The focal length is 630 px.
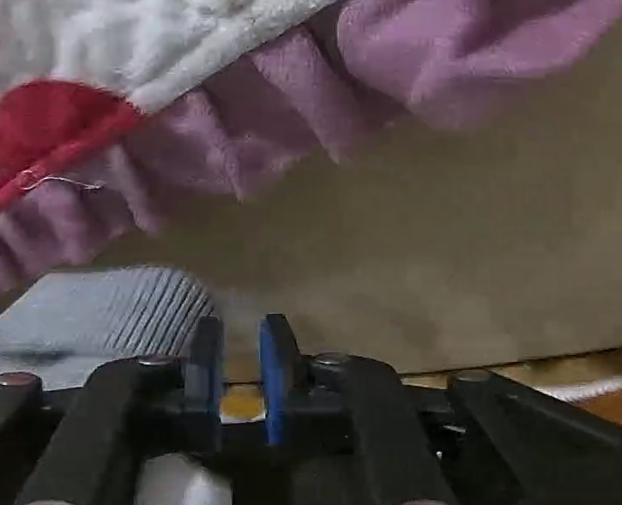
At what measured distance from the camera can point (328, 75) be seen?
195 millimetres

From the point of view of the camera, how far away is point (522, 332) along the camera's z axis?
302 mm

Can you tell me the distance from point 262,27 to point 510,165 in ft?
0.345

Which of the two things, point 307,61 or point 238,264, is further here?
point 238,264

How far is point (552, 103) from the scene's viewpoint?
204 mm

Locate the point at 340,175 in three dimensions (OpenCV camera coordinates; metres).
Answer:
(0.012, -0.032, 0.263)

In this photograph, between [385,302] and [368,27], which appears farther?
[385,302]

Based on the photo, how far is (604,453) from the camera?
7.2cm

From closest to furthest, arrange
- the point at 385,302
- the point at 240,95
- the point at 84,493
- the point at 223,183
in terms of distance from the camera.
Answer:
1. the point at 84,493
2. the point at 240,95
3. the point at 223,183
4. the point at 385,302

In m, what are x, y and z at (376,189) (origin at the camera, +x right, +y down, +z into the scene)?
(0.027, -0.026, 0.263)

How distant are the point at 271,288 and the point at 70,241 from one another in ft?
0.390

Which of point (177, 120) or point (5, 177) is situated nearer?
point (177, 120)

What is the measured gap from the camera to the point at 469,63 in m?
0.174

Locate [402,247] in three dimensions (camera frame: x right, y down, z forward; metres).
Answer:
(0.041, -0.002, 0.286)

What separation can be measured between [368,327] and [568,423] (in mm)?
260

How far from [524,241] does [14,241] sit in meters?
0.302

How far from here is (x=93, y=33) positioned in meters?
0.230

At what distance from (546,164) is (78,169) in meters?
0.215

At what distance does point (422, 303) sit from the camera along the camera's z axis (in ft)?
1.017

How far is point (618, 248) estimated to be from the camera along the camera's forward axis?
0.795 ft

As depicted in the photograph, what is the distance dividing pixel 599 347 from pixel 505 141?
132 mm

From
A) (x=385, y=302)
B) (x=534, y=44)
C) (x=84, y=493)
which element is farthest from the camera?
(x=385, y=302)

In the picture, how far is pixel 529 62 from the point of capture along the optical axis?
0.554 feet
